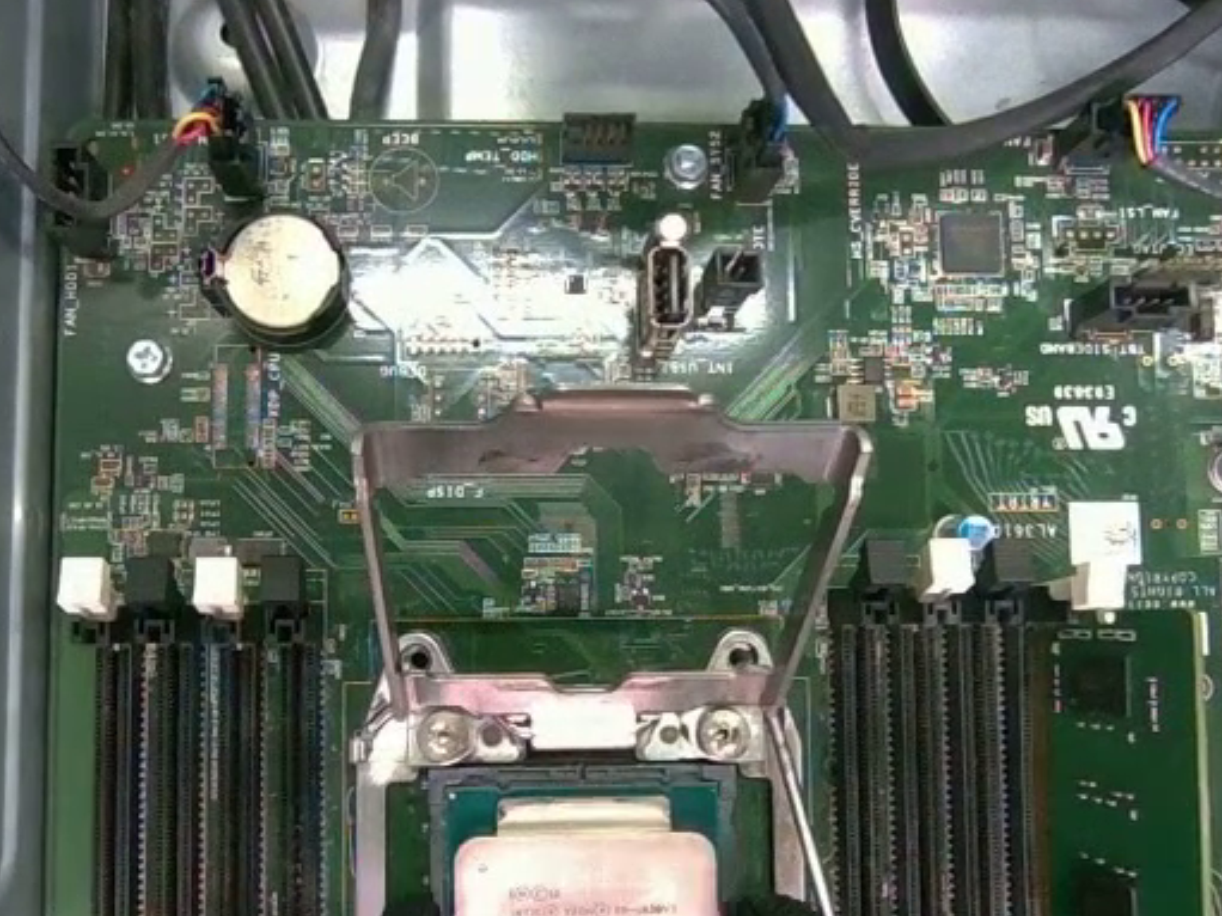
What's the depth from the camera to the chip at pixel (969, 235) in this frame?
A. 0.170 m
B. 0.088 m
A
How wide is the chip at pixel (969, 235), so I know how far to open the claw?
0.012 m
